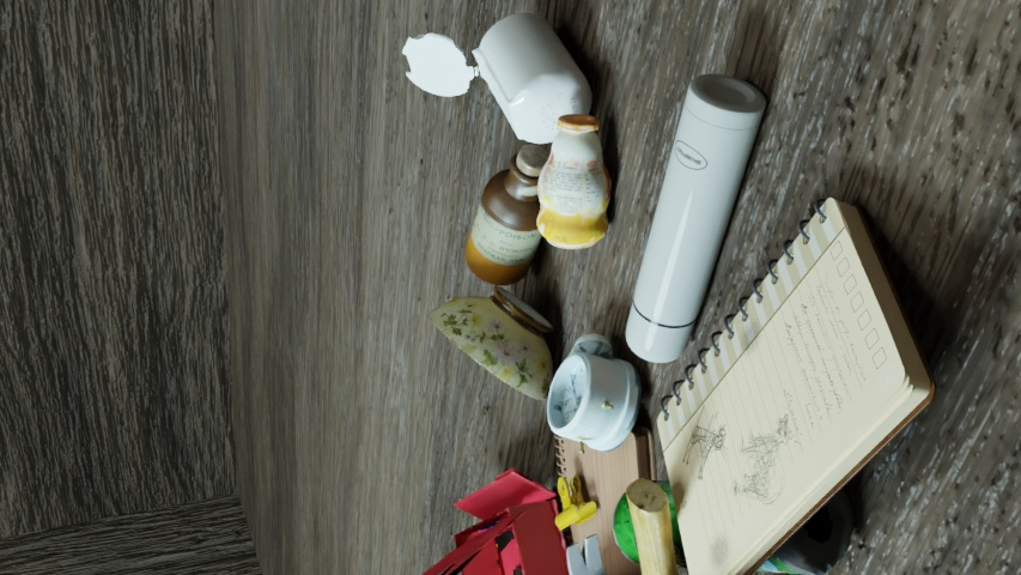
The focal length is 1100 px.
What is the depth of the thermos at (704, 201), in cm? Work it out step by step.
Opposite edges: (735, 78), (644, 361)
Actual size across the line of sight ≈ 21.5 cm
Apparent size = √((735 − 644)² + (361 − 78)²) = 297 px
Distance from the camera = focal length × actual size / apparent size = 1100 × 21.5 / 297 = 79.6 cm
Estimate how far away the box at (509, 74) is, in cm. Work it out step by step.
Opposite edges: (430, 33), (588, 113)
Actual size across the line of sight ≈ 15.6 cm
Apparent size = √((588 − 430)² + (113 − 33)²) = 177 px
Distance from the camera = focal length × actual size / apparent size = 1100 × 15.6 / 177 = 96.9 cm
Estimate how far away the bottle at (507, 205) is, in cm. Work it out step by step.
Opposite edges: (535, 144), (490, 284)
Actual size across the line of sight ≈ 14.1 cm
Apparent size = √((535 − 490)² + (284 − 144)²) = 147 px
Distance from the camera = focal length × actual size / apparent size = 1100 × 14.1 / 147 = 105.5 cm
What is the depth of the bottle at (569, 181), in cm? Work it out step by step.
Opposite edges: (576, 114), (572, 249)
Actual size across the line of sight ≈ 11.5 cm
Apparent size = √((576 − 572)² + (249 − 114)²) = 135 px
Distance from the camera = focal length × actual size / apparent size = 1100 × 11.5 / 135 = 93.7 cm
